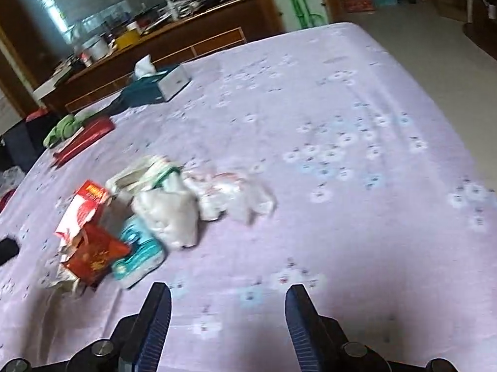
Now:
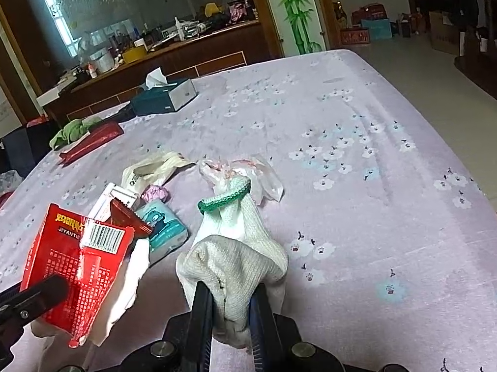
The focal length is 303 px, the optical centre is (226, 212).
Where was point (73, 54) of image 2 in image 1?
[69, 42]
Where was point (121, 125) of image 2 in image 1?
[112, 119]
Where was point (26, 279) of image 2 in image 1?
moved
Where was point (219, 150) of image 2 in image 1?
[208, 150]
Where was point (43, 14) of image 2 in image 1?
[35, 6]
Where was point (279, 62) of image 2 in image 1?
[277, 40]
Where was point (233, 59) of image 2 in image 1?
[230, 36]
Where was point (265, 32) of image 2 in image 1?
[262, 6]
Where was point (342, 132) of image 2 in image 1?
[344, 125]
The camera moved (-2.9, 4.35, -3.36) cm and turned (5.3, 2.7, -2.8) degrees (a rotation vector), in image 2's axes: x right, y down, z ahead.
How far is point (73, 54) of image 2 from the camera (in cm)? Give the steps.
Same point in image 1: (69, 42)
Lens distortion: too large to triangulate
Depth by eye ≈ 134.6 cm
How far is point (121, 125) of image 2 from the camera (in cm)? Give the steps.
Same point in image 1: (112, 119)
Lens distortion: too large to triangulate
Depth by eye ≈ 70.5 cm
